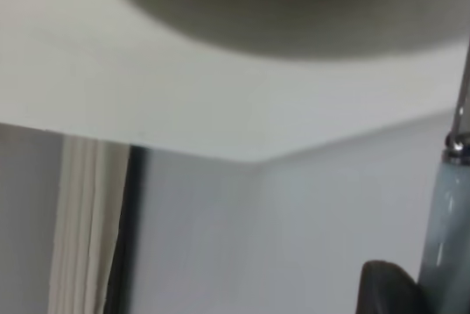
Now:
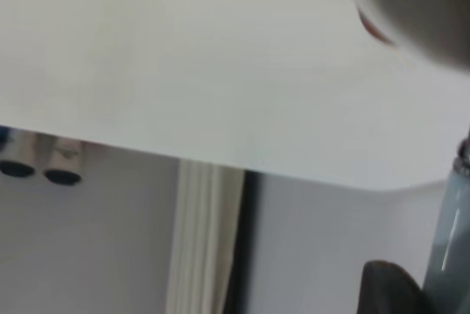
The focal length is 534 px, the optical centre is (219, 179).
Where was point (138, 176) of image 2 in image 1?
[18, 151]
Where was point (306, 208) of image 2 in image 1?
[187, 177]
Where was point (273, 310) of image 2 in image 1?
[158, 277]
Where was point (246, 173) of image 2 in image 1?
[130, 146]
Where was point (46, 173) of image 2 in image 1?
out of view
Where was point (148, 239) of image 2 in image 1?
[31, 216]
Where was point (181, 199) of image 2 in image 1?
[64, 173]
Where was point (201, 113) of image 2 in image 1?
[66, 81]
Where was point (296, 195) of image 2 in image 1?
[177, 165]
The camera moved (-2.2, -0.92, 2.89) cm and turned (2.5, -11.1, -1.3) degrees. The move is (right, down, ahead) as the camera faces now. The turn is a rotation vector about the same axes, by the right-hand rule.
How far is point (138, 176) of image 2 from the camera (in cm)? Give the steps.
Same point in image 1: (18, 151)
Lens distortion: small
Without the rotation = (18, 151) rotated by (-2.5, 11.1, 1.3) degrees = (130, 172)
Shift in x = 130 − 138 = -8 px, too small to triangulate
Depth by eye ≈ 149.0 cm
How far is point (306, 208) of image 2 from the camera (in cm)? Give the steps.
Same point in image 1: (187, 177)
Lens distortion: small
Without the rotation = (187, 177) rotated by (-2.5, 11.1, 1.3) degrees = (291, 201)
Shift in x = 291 − 306 = -15 px
Pixels from centre = 291 − 219 = 72 px
Depth = (focal length × move right − pixels from centre × move ahead) ÷ shift = (534 × (-2.2) − 72 × 2.89) ÷ (-15) = (-1174.8 − 208.08) ÷ (-15) = -1382.88 ÷ (-15) = 92.2 cm
